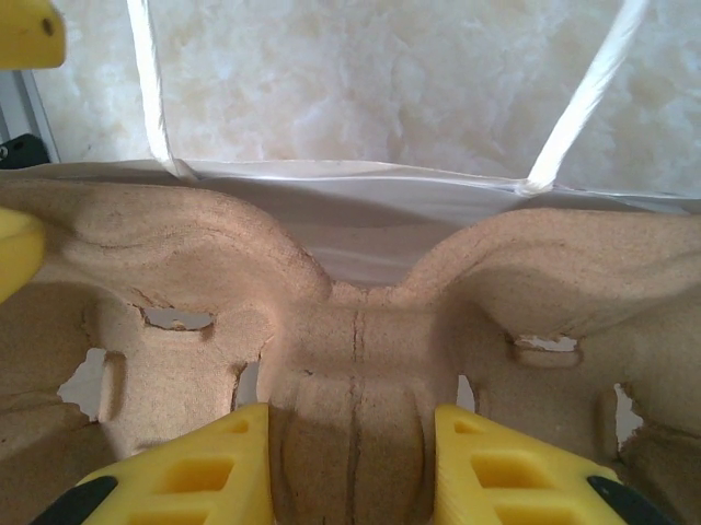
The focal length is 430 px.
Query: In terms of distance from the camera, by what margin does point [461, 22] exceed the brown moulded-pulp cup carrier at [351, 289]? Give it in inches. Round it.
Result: 12 in
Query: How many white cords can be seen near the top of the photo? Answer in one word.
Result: Two
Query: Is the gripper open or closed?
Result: The gripper is open, with a gap between its yellow fingers.
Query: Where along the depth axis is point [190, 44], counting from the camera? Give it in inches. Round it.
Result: 16 in
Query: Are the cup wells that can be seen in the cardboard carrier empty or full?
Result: The cup wells in view are empty.
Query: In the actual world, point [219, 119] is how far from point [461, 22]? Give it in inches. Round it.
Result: 9 in
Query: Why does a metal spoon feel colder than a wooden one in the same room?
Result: Metal conducts heat away from your hand faster than wood does.
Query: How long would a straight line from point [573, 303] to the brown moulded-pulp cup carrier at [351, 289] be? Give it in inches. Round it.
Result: 2 in
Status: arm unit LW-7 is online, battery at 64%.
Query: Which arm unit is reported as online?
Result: The arm unit reported as online is LW-7.
